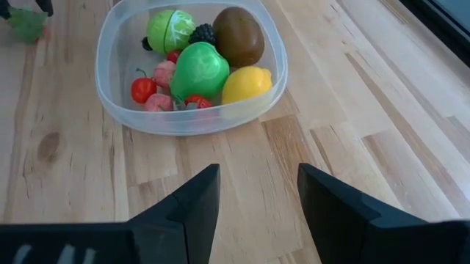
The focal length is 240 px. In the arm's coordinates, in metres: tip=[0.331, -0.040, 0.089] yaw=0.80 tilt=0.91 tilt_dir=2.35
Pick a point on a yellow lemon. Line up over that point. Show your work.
Yellow lemon: at (248, 83)
Where the gripper would land: (249, 219)
Offset right in the picture ≈ -0.002 m
Offset up in the picture ≈ 0.104 m
Picture right, in the arm's axes = (cos(yaw), sin(yaw)) = (cos(0.80), sin(0.80)) = (0.697, 0.717)
Picture up, in the arm's axes = (-sin(yaw), cos(yaw)) = (-0.717, 0.697)
Move = offset right * picture right + offset up * picture up = -0.002 * (0.697, 0.717) + 0.104 * (-0.717, 0.697) = (-0.076, 0.071) m
Goal = tip + move = (0.331, -0.040) + (-0.076, 0.071) = (0.255, 0.031) m
Distance to move = sqrt((-0.076)^2 + 0.071^2) = 0.104 m
Lined up before the move (within 0.02 m)? 0.104 >= 0.02, so no
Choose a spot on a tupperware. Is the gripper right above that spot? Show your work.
Tupperware: at (121, 54)
Where the gripper would land: (249, 219)
Offset right in the picture ≈ -0.145 m
Offset up in the picture ≈ 0.176 m
Picture right, in the arm's axes = (cos(yaw), sin(yaw)) = (cos(0.80), sin(0.80)) = (0.697, 0.717)
Picture up, in the arm's axes = (-sin(yaw), cos(yaw)) = (-0.717, 0.697)
Move = offset right * picture right + offset up * picture up = -0.145 * (0.697, 0.717) + 0.176 * (-0.717, 0.697) = (-0.227, 0.019) m
Goal = tip + move = (0.331, -0.040) + (-0.227, 0.019) = (0.104, -0.021) m
Distance to move = sqrt((-0.227)^2 + 0.019^2) = 0.228 m
Lined up (within 0.02 m)? 0.228 >= 0.02, so no
